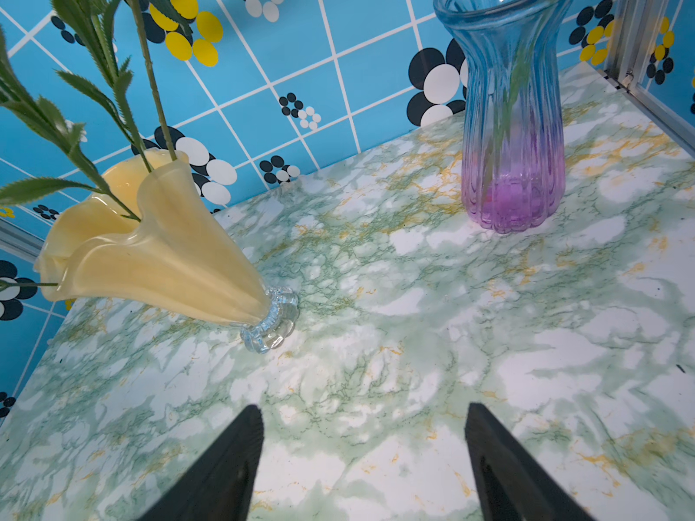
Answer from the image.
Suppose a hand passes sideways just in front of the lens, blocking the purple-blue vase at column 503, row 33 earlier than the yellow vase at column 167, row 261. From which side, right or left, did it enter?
right
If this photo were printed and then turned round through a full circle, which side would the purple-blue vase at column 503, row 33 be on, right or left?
right
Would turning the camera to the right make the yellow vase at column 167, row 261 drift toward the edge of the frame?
yes
